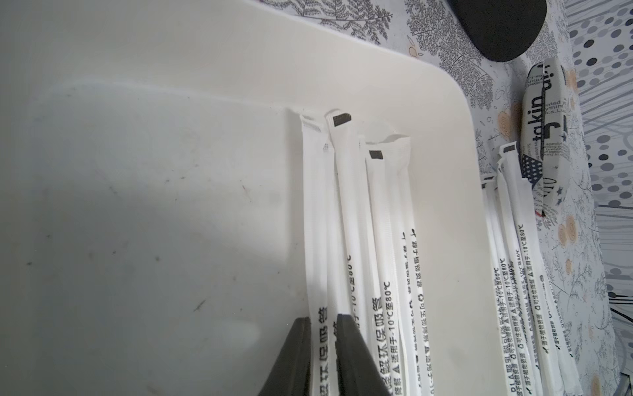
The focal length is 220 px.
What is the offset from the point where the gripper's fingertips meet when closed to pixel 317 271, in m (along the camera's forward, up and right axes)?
(0.008, 0.019, -0.001)

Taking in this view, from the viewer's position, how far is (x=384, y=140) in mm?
135

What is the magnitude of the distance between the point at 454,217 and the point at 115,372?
0.16m

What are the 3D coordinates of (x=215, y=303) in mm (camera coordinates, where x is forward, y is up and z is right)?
(84, -37, -39)

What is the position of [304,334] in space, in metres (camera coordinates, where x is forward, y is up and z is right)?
(0.082, -0.046, -0.006)

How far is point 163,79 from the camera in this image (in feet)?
0.26

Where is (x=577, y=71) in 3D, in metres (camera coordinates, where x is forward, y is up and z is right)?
(0.429, 0.231, 0.497)

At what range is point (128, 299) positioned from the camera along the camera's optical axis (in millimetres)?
73

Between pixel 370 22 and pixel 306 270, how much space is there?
15.1cm

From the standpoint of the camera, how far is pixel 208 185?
8.6cm

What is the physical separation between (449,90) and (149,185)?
0.14m

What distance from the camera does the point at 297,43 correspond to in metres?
0.08

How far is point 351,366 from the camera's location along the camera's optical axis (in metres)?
0.07

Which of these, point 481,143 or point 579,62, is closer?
point 481,143

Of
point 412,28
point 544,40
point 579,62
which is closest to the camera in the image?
point 412,28

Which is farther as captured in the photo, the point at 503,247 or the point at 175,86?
the point at 503,247

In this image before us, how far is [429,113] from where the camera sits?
12.9cm

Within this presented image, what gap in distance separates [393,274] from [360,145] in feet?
0.23

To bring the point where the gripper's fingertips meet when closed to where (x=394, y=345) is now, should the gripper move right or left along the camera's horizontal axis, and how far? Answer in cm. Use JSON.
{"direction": "right", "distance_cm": 4.0}

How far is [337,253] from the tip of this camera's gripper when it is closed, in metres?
0.03

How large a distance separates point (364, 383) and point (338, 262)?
0.168 ft

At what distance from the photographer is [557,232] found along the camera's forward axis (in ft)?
0.93

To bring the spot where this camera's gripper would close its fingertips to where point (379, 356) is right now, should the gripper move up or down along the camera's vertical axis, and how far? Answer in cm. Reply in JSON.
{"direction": "down", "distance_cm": 2.5}

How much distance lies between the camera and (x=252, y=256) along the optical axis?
92 mm

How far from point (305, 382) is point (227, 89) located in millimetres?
102

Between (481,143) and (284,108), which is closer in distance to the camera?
(284,108)

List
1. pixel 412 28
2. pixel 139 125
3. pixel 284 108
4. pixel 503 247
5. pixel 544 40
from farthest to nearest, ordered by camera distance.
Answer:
pixel 544 40 > pixel 503 247 > pixel 412 28 > pixel 284 108 > pixel 139 125
